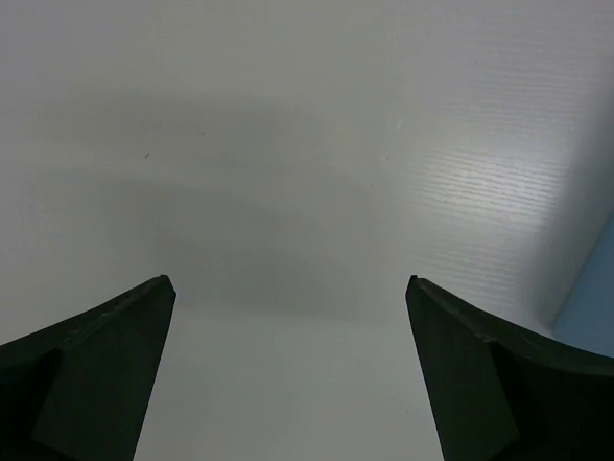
nearest pick (the spot at pixel (63, 286), the spot at pixel (445, 129)): the spot at pixel (445, 129)
greater camera distance (the spot at pixel (361, 114), the spot at pixel (40, 308)): the spot at pixel (40, 308)
the spot at pixel (45, 85) distance to camera: 27.5 cm
the spot at pixel (147, 363) distance from viewpoint: 12.6 cm
